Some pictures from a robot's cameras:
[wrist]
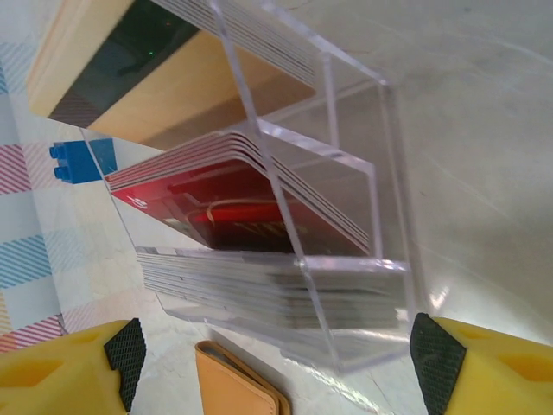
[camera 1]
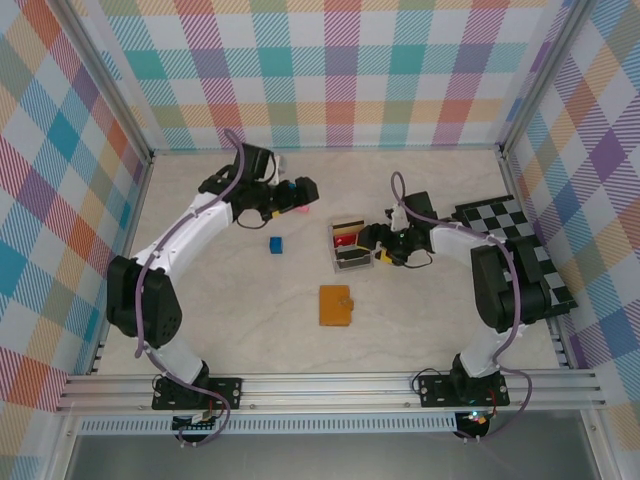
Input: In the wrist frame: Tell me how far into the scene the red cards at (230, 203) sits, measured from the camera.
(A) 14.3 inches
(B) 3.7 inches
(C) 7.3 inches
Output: B
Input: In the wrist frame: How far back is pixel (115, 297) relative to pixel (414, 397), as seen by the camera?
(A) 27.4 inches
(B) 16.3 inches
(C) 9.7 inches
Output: C
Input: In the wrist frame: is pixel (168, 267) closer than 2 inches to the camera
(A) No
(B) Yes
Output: A
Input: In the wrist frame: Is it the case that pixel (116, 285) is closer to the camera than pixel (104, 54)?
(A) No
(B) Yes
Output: A
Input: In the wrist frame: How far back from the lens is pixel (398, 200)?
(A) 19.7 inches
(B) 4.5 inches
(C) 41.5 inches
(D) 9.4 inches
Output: B
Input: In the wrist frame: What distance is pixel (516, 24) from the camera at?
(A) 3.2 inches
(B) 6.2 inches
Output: A
